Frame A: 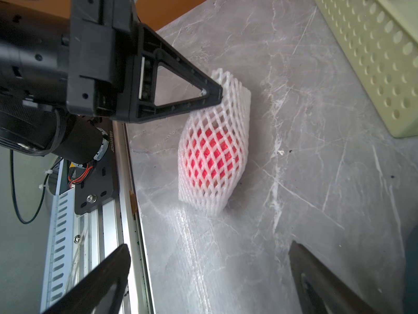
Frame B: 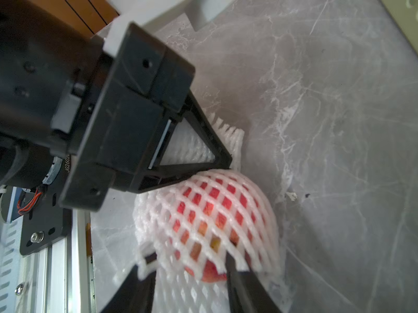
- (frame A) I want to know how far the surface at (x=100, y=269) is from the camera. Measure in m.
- 0.076m
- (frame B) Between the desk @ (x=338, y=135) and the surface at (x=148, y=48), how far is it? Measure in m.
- 0.158m
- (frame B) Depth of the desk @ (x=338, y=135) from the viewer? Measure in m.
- 0.153m
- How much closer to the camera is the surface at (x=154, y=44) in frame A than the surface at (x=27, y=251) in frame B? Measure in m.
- 0.051m
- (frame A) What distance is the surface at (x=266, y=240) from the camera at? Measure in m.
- 0.183m
